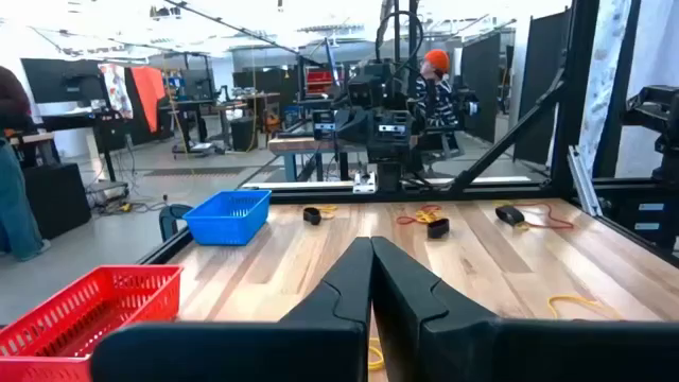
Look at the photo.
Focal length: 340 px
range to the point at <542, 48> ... 3.55 metres.
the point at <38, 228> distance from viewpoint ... 2.80 metres.
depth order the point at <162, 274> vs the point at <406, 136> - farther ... The point at <406, 136>.
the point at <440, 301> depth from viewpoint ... 0.06 metres.
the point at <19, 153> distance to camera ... 2.92 metres.
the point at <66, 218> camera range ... 3.07 metres.
